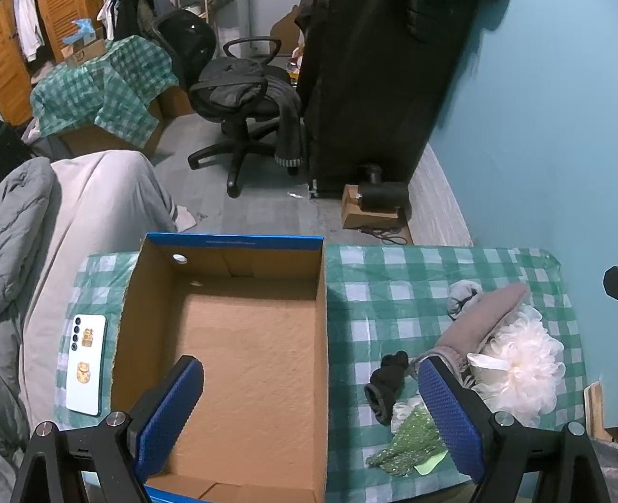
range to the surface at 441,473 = 277 mm.
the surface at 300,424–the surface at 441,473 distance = 215 mm.
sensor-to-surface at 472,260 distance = 454 mm.
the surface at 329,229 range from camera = 1316 mm.
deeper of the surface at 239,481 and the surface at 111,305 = The surface at 111,305.
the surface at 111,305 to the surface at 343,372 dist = 370 mm.
